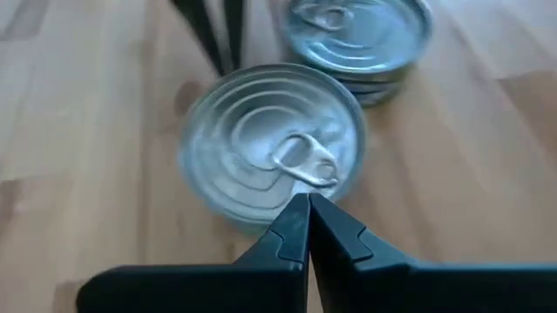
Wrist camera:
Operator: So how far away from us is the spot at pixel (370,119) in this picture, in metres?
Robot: The spot at pixel (370,119) lies at roughly 0.170 metres from the camera.
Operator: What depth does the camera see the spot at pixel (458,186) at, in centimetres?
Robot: The spot at pixel (458,186) appears at a camera distance of 14.7 centimetres.
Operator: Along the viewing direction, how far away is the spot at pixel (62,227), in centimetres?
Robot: The spot at pixel (62,227) has a depth from the camera of 15.2 centimetres.
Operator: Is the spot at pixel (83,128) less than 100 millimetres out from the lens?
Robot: Nope
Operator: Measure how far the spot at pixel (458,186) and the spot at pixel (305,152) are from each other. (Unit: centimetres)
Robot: The real-world distance between the spot at pixel (458,186) and the spot at pixel (305,152) is approximately 8.8 centimetres.
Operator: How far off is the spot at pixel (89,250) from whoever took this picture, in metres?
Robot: The spot at pixel (89,250) lies at roughly 0.145 metres from the camera.
